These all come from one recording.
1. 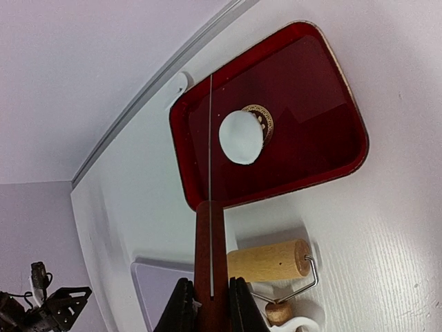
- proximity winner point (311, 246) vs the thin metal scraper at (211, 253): the thin metal scraper at (211, 253)
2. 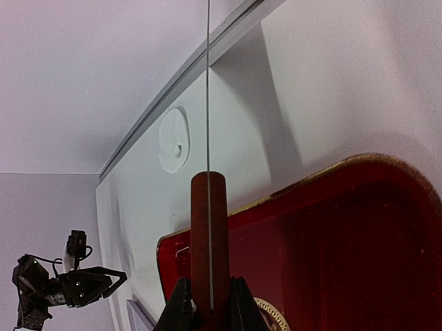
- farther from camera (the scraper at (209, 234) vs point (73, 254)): point (73, 254)
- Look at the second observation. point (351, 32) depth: 0.090 metres
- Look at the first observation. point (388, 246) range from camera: 0.176 metres
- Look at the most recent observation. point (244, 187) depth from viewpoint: 0.156 metres
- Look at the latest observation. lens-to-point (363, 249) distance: 0.087 metres
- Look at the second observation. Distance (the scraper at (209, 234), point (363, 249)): 0.069 metres
